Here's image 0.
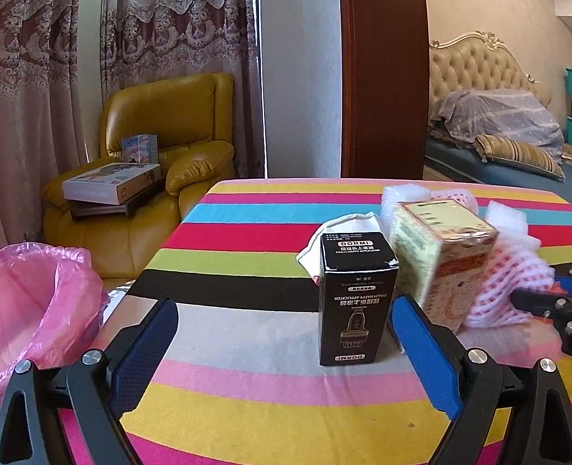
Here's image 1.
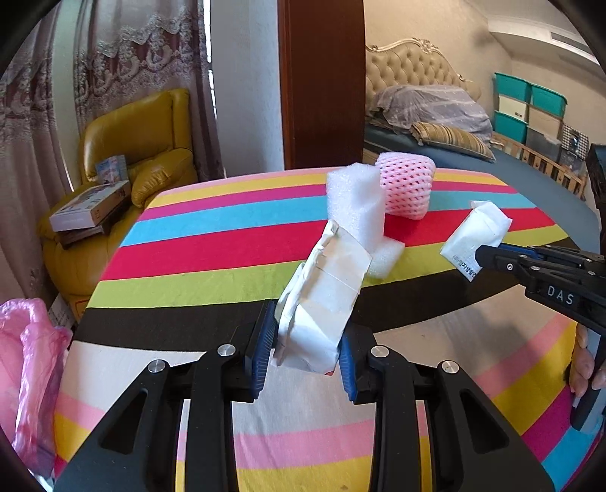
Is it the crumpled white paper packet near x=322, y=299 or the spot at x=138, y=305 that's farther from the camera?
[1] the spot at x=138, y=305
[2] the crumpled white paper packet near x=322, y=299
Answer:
[1]
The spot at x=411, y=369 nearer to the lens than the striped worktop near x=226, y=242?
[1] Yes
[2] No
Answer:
[1]
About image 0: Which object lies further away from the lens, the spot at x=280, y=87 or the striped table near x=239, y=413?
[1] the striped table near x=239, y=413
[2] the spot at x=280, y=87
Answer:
[2]
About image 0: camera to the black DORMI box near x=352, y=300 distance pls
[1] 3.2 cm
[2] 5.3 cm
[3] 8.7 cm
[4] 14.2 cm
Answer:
[4]
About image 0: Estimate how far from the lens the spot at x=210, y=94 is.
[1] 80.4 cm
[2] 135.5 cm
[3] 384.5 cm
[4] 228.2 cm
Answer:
[2]
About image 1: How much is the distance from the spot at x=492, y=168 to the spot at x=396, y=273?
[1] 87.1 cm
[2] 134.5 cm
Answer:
[2]
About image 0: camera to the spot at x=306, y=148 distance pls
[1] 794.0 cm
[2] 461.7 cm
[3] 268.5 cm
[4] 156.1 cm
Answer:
[4]
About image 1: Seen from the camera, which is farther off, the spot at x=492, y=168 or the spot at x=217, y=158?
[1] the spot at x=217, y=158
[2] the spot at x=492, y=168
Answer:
[1]
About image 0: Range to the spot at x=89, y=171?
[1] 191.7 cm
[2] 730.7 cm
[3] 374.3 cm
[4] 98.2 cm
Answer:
[4]
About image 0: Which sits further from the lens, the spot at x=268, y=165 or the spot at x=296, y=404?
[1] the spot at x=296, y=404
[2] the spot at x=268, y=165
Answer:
[2]
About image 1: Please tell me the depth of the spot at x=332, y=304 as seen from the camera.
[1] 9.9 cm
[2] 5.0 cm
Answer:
[1]
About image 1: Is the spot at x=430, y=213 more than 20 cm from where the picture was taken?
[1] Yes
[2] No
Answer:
[1]
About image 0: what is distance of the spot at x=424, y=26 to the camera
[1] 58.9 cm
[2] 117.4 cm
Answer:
[1]
